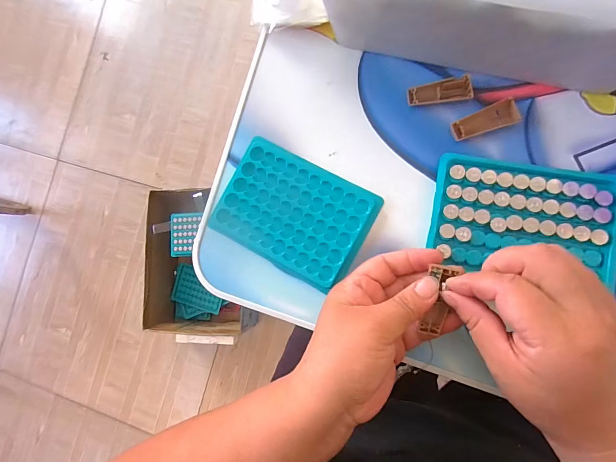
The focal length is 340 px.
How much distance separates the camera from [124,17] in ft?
3.103

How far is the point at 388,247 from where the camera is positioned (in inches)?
11.22

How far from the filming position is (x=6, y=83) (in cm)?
96.6

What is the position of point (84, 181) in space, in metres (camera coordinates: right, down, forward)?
(-0.616, -0.135, 0.925)

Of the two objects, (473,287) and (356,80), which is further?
(356,80)

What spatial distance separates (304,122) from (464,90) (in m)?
0.135

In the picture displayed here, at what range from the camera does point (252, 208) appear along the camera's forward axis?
0.296m

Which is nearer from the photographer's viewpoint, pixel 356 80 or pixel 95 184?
pixel 356 80

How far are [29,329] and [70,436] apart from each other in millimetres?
305

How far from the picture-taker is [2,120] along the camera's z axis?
982 mm

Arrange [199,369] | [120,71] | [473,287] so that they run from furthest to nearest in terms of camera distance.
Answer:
[120,71] > [199,369] > [473,287]

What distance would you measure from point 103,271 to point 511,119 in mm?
972

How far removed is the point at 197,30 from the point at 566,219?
3.186 feet

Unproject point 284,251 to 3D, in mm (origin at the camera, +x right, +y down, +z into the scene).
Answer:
(-21, 18, 290)

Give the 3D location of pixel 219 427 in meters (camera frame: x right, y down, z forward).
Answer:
(-0.061, 0.135, 0.231)

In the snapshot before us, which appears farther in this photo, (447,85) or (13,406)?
(13,406)

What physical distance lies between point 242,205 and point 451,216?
0.173m

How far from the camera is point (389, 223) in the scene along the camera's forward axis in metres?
0.287

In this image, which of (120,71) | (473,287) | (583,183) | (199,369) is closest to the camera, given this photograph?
(473,287)

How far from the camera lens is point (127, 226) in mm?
901

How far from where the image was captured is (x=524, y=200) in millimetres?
256

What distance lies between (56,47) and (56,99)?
0.493 feet

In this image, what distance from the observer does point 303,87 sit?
0.302 m
